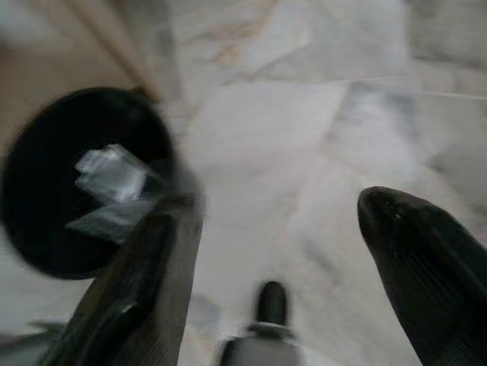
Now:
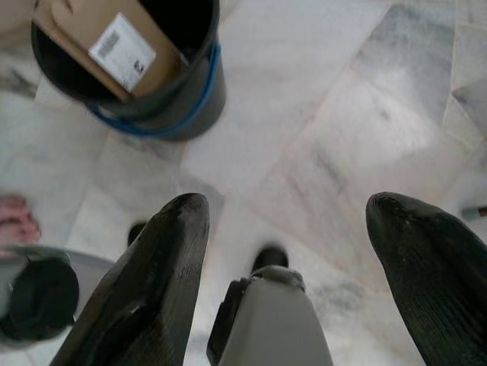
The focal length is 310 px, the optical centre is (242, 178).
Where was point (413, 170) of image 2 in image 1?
hidden
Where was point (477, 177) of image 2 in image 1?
hidden
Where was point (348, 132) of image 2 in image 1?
[332, 218]
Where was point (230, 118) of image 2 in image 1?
[212, 222]
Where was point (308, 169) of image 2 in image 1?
[299, 263]
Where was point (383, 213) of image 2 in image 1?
on the gripper
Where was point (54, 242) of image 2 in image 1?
out of view
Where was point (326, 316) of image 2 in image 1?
out of view
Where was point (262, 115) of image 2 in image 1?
[244, 214]
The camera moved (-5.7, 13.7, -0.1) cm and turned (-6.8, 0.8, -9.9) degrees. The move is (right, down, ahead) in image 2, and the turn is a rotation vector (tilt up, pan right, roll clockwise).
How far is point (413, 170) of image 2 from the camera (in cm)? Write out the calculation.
Match in image 1: hidden, so can't triangulate
Depth ≈ 65.3 cm
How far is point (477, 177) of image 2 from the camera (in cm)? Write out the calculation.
Match in image 1: hidden, so can't triangulate
Depth ≈ 64.1 cm
